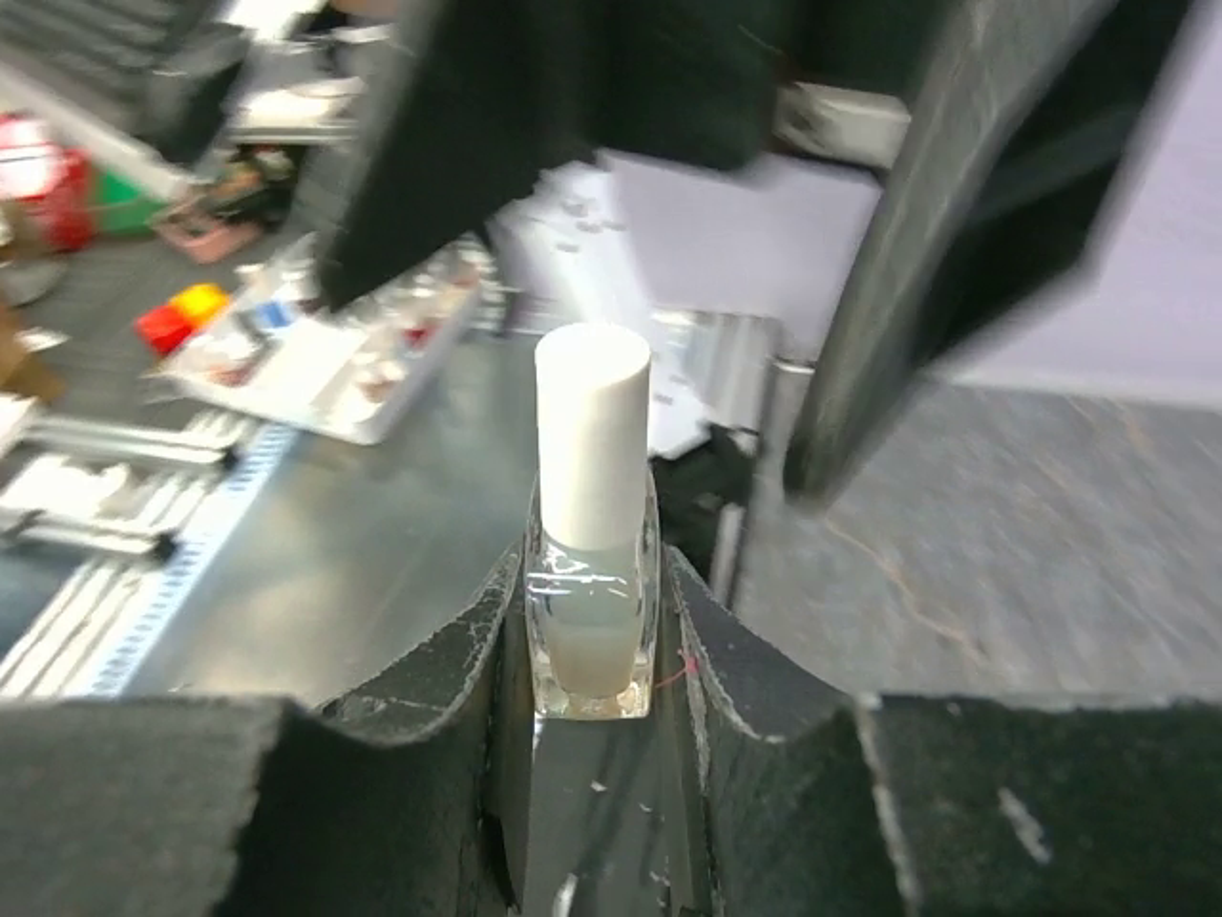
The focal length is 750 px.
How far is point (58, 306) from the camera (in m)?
2.432
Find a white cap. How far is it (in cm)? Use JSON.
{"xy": [592, 367], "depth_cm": 9.6}
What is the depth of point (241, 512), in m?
0.717
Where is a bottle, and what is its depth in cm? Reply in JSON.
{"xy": [592, 533], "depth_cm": 10.8}
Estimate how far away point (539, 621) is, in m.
0.115
